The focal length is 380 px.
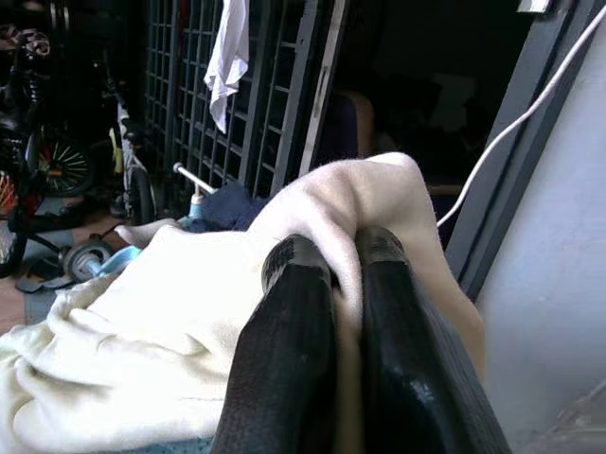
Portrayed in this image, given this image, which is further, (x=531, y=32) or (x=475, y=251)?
(x=475, y=251)

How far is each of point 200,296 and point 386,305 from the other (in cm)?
7.4

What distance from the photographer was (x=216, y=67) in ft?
4.20

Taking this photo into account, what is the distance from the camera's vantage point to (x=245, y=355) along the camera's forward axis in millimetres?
60

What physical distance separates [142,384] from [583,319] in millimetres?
788

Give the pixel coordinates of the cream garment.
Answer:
(170, 331)

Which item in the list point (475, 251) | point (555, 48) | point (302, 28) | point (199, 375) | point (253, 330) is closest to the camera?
point (253, 330)

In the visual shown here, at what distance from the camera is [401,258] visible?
0.08 metres

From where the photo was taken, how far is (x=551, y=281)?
2.328ft

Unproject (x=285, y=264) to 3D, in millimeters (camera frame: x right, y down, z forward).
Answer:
(-3, 8, 74)

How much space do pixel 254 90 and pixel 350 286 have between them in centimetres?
131.2

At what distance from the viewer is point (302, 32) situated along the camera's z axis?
113.6 centimetres

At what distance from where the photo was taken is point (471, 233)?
77.1 centimetres

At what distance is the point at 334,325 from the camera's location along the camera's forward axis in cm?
6.4

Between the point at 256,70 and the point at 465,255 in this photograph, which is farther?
the point at 256,70

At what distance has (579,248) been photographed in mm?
672

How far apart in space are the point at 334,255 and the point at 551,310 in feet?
2.62

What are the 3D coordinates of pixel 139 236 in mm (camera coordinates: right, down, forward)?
(-563, 50, 1323)
